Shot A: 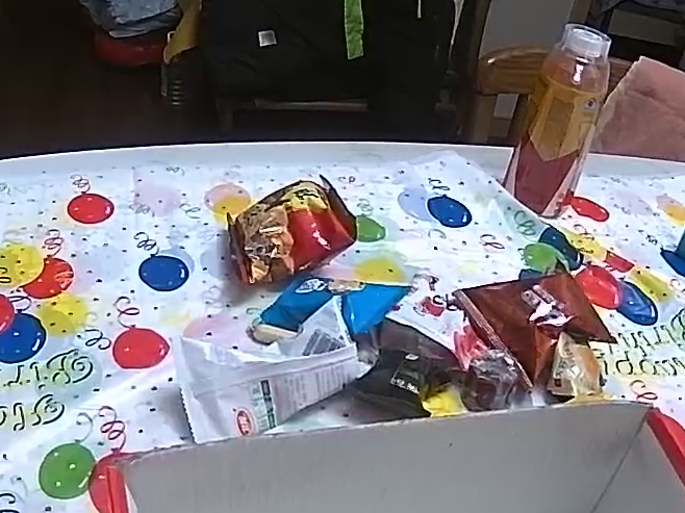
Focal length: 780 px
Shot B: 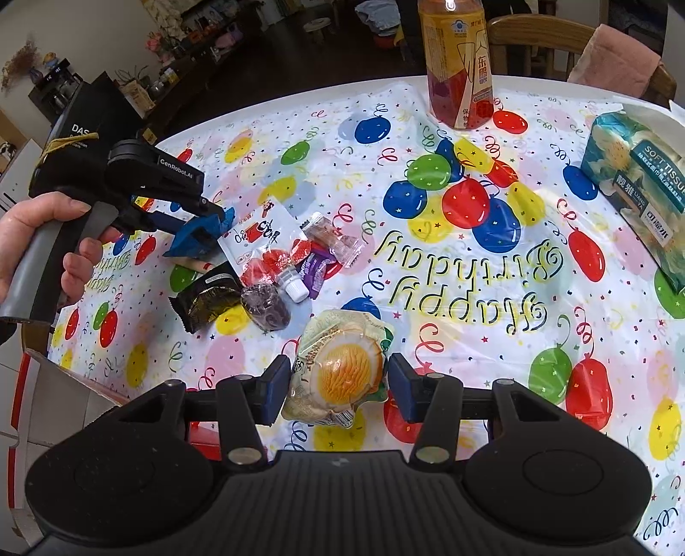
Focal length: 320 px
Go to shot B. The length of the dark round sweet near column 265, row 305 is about 4 cm.
